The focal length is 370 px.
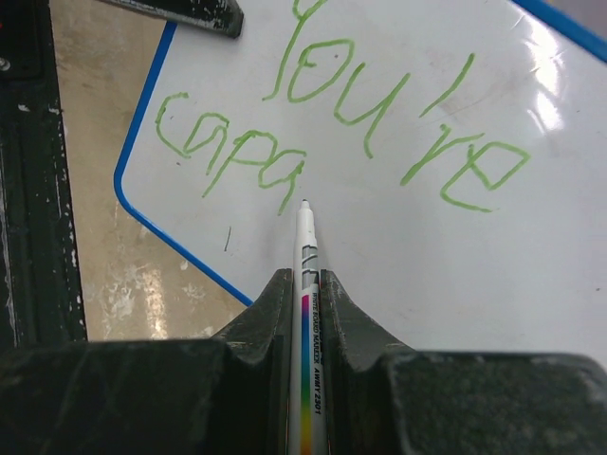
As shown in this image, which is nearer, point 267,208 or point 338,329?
point 338,329

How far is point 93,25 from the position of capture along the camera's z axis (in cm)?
43.8

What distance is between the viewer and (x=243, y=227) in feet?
0.738

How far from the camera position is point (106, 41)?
17.22 inches

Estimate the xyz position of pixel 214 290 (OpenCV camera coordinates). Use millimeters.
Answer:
(-108, 64, 418)

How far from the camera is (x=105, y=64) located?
0.433m

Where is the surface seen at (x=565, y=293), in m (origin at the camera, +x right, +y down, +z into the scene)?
(0.120, 0.028, 0.173)

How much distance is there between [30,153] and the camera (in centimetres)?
40.0

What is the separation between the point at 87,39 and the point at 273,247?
1.312ft

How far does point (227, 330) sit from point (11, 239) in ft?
1.361

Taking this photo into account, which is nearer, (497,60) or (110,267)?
(497,60)

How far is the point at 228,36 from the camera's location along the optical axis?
184 millimetres

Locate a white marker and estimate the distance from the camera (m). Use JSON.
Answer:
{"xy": [305, 248], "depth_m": 0.149}

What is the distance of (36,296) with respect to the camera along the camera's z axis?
0.380 m

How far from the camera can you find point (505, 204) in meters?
0.173

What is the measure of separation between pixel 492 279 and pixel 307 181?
0.107m

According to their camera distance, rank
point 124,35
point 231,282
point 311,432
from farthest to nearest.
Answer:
point 124,35
point 231,282
point 311,432

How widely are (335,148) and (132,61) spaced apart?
0.371 m
